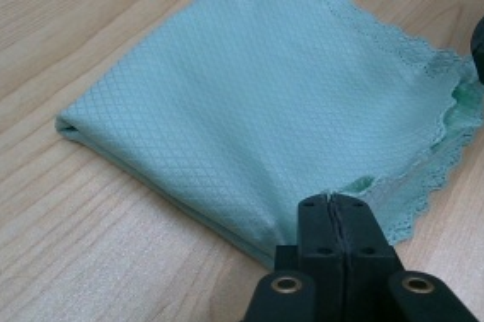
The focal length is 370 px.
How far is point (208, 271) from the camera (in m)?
0.115
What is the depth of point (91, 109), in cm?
12.6
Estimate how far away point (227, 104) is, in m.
0.141
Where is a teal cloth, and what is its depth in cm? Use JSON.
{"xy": [276, 103], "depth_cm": 14.6}
